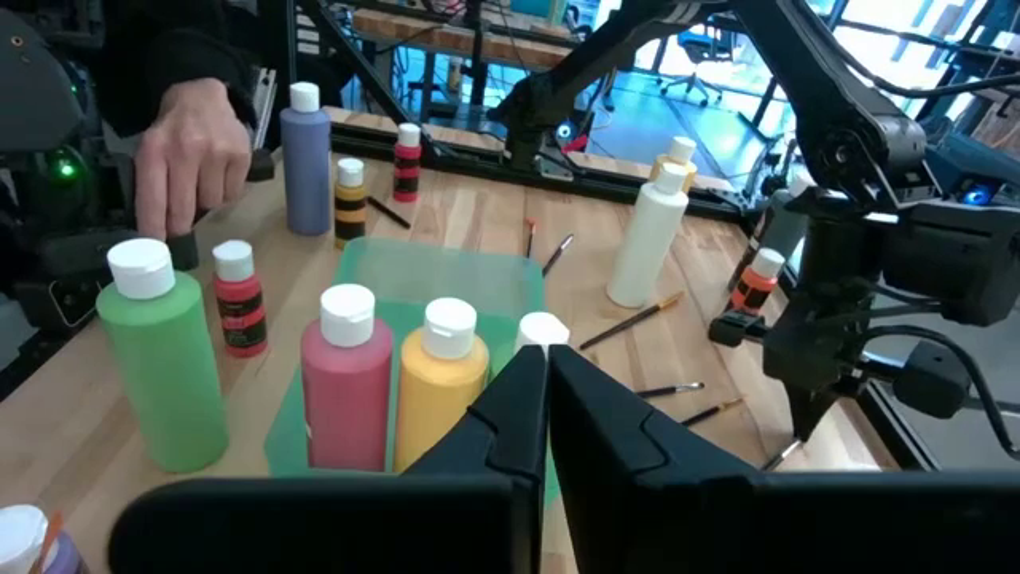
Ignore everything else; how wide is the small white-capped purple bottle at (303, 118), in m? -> 0.045 metres
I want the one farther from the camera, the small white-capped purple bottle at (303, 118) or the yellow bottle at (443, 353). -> The small white-capped purple bottle
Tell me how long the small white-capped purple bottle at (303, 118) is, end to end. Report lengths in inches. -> 6.4 inches
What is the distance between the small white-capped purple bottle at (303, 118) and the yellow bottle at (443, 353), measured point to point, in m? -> 0.364 metres
